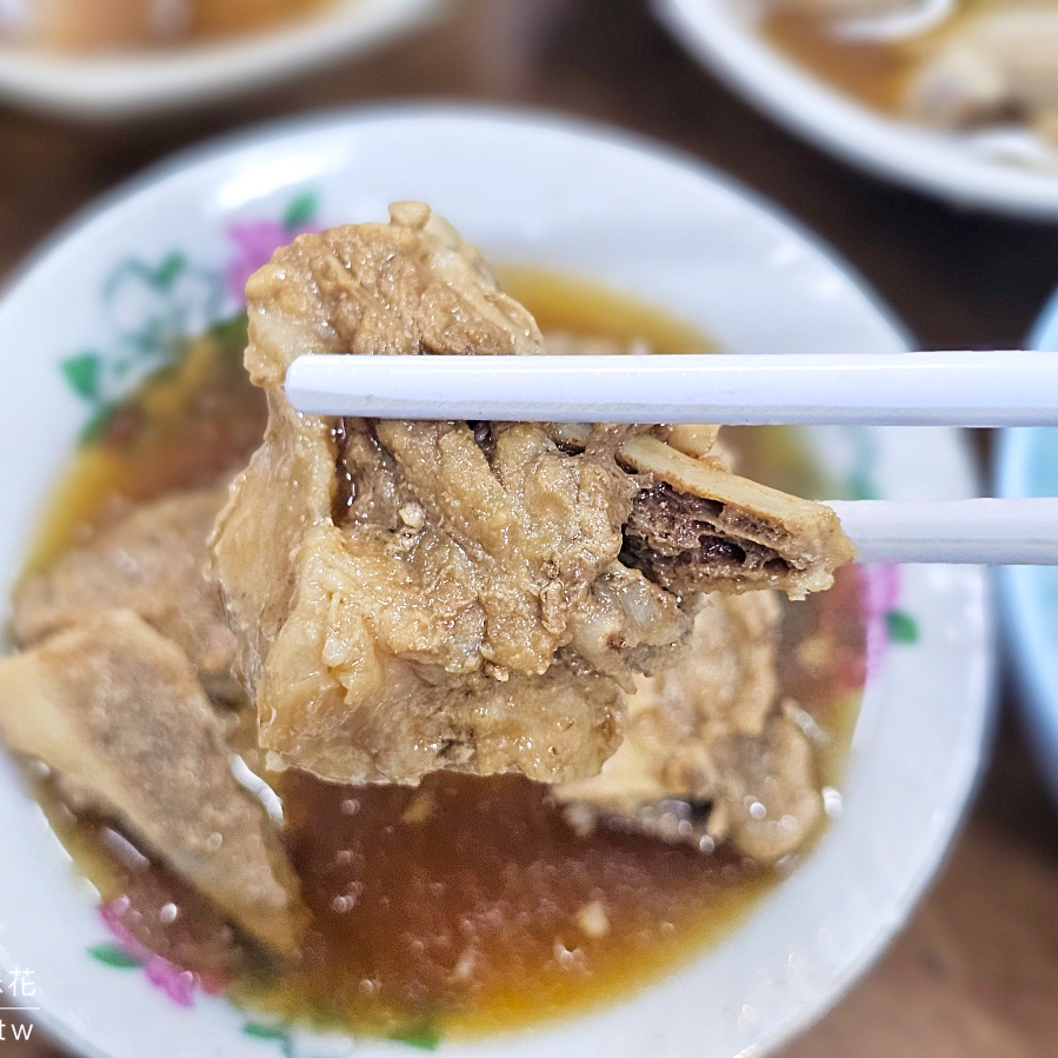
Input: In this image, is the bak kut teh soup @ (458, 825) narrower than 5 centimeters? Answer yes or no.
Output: No.
